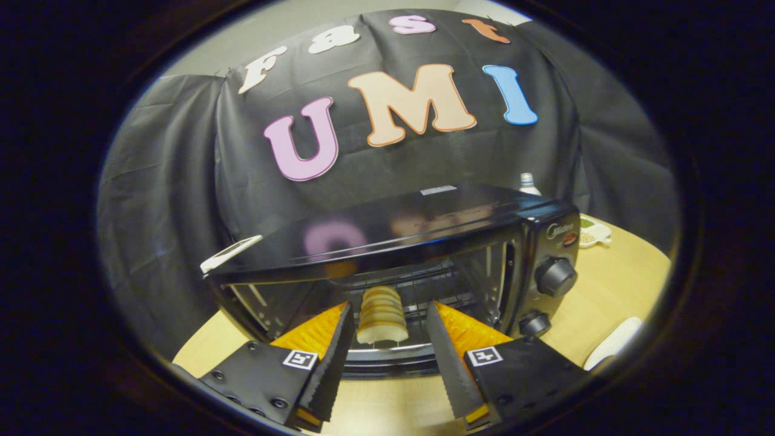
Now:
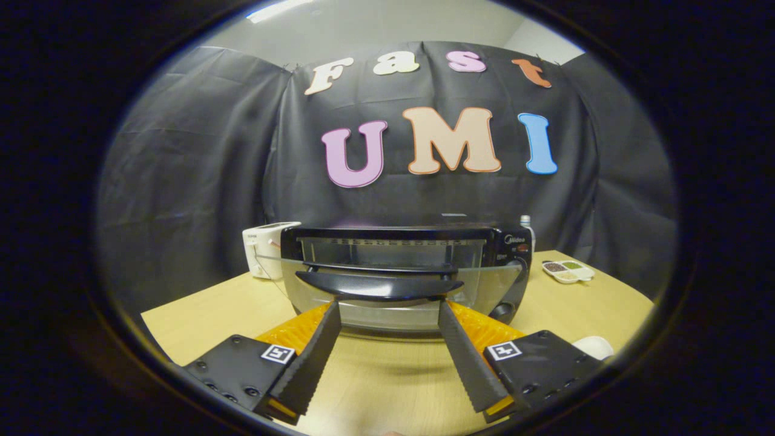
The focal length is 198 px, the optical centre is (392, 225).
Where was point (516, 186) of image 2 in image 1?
[498, 140]
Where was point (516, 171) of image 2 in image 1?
[495, 124]
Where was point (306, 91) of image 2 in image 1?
[240, 89]
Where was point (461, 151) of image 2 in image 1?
[426, 111]
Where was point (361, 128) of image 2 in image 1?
[304, 111]
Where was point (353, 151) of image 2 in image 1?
[301, 138]
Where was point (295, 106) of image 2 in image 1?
[232, 108]
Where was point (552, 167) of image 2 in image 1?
[532, 116]
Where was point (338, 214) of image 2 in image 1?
[303, 213]
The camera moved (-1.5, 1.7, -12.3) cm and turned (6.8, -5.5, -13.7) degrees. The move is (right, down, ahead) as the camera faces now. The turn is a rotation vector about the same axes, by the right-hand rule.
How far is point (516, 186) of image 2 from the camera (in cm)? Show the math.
Same point in image 1: (498, 140)
Lens distortion: too large to triangulate
Depth by eye ≈ 64.8 cm
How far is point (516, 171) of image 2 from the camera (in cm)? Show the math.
Same point in image 1: (495, 124)
Lens distortion: too large to triangulate
Depth by eye ≈ 63.4 cm
